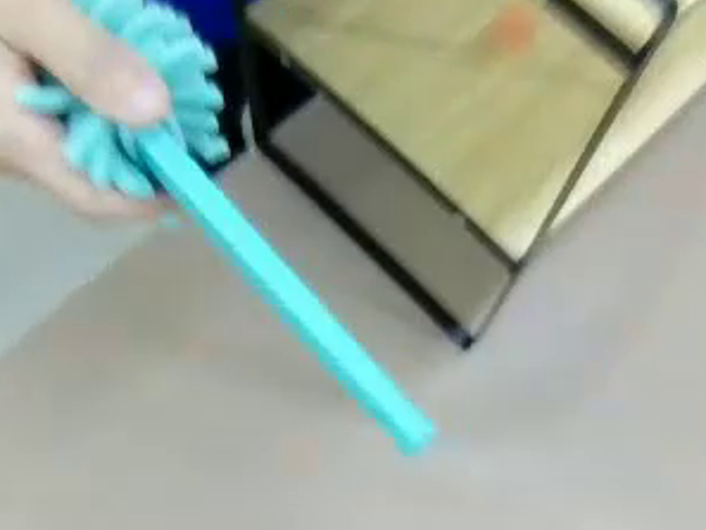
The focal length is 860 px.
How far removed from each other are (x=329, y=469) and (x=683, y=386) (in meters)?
0.244

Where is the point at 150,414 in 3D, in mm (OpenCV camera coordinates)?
(-129, 95, 536)

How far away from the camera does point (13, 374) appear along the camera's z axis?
541 mm

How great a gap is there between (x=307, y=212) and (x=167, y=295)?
11.0cm

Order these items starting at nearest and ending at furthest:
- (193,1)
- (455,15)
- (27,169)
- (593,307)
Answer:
(27,169) < (455,15) < (593,307) < (193,1)

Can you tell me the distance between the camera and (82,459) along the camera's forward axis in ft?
1.719

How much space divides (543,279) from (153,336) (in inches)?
10.33

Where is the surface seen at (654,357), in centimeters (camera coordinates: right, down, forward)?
(20.5, 6.0, 55.8)

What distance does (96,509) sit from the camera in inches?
20.22

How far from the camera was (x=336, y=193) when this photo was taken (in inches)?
23.37

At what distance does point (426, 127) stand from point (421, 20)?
66 millimetres

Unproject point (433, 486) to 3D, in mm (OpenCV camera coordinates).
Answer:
(52, 137, 526)

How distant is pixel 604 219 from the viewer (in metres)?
0.591

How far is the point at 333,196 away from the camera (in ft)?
1.944

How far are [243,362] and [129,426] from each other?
0.278ft

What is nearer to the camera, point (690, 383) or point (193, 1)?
point (690, 383)

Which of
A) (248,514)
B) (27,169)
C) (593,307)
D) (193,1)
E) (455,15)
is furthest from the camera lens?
(193,1)

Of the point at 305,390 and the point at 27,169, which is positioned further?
the point at 305,390

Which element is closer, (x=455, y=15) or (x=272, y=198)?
(x=455, y=15)

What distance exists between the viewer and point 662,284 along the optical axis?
576mm

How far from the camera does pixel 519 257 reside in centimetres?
40.6

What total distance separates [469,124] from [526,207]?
2.04 inches

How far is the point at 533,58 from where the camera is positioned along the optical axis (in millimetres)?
446
